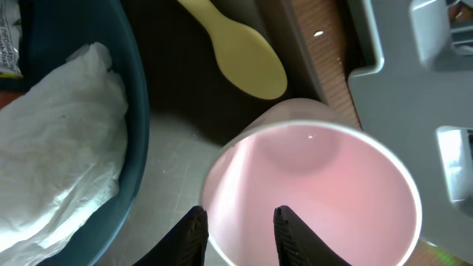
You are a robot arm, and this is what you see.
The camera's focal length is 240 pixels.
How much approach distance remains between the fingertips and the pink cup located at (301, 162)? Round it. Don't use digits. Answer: Five centimetres
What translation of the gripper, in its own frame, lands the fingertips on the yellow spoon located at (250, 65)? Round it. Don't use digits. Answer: One centimetre right, five centimetres up, eight centimetres forward
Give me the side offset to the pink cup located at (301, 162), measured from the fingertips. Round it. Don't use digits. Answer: Four centimetres right
